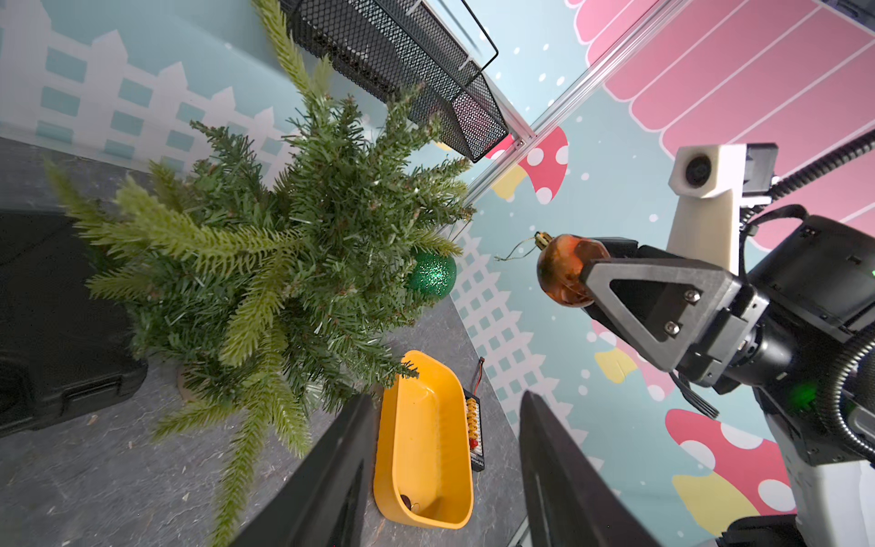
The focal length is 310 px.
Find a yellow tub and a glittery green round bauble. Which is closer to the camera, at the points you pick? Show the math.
Yellow tub: at (424, 458), depth ≈ 54.4 cm
Glittery green round bauble: at (433, 278), depth ≈ 27.0 cm
Compare the depths: 27.0 < 54.4
Closer to the camera: glittery green round bauble
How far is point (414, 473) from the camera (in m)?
0.515
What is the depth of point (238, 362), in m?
0.158
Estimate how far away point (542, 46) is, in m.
0.645
